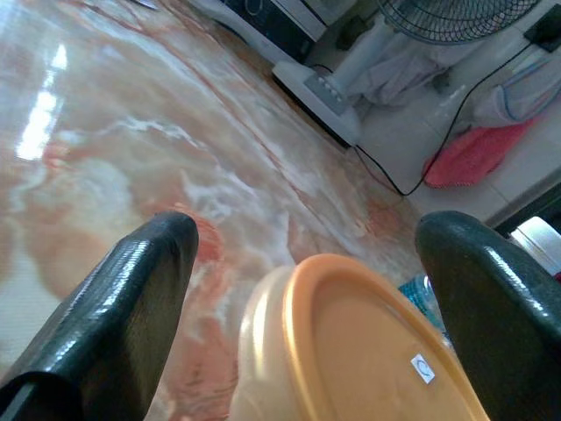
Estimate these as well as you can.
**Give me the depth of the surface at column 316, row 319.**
13.2 centimetres

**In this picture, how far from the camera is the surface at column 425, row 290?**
21.8 centimetres

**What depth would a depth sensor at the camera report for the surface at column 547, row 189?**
78.3 centimetres

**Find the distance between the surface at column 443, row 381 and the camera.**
17.7 centimetres

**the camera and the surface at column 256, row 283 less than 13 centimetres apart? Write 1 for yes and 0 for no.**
0

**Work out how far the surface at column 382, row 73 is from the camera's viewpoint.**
96.9 centimetres

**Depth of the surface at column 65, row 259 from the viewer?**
14.3 centimetres

